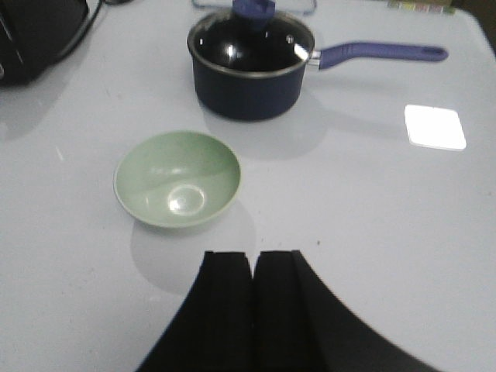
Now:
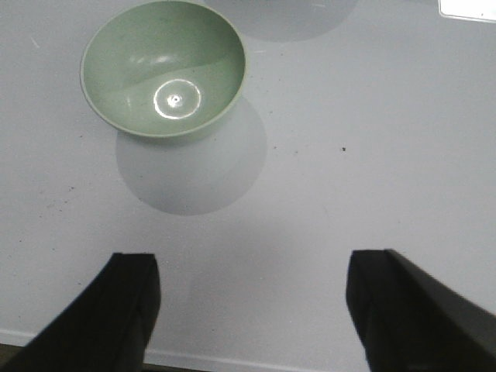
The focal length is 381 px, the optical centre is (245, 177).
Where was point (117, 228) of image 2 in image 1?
[127, 304]
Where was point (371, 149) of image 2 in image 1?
[340, 244]
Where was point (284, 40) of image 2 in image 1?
[270, 160]
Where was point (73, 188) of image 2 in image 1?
[93, 270]
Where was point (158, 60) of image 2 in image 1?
[172, 171]
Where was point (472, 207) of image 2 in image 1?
[426, 294]
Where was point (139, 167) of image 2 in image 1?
[150, 254]
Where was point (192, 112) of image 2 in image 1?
[196, 210]
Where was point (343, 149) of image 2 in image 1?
[318, 243]
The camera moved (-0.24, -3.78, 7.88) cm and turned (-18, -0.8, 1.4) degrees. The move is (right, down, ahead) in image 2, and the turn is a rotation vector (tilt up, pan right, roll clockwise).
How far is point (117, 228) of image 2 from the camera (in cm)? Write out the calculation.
Match in image 1: (127, 304)
Lens distortion: small
Corrected for the turn = (127, 304) rotated by (18, 0.8, -1.4) degrees = (140, 182)
Disparity in y = 182 - 228 = -46 px
Pixels from centre = 182 - 177 = 5 px
Depth = (focal length * move down - pixels from centre * move ahead) / disparity = (381 * (-3.78) - 5 * 7.88) / (-46) = (-1440.18 - 39.4) / (-46) = -1479.58 / (-46) = 32.2 cm
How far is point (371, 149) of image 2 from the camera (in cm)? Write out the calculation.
Match in image 1: (340, 244)
Lens distortion: small
Corrected for the turn = (340, 244) rotated by (18, 0.8, -1.4) degrees = (345, 121)
Disparity in y = 121 - 149 = -28 px
Pixels from centre = 121 - 177 = -56 px
Depth = (focal length * move down - pixels from centre * move ahead) / disparity = (381 * (-3.78) - (-56) * 7.88) / (-28) = (-1440.18 - (-441.28)) / (-28) = -998.9 / (-28) = 35.7 cm
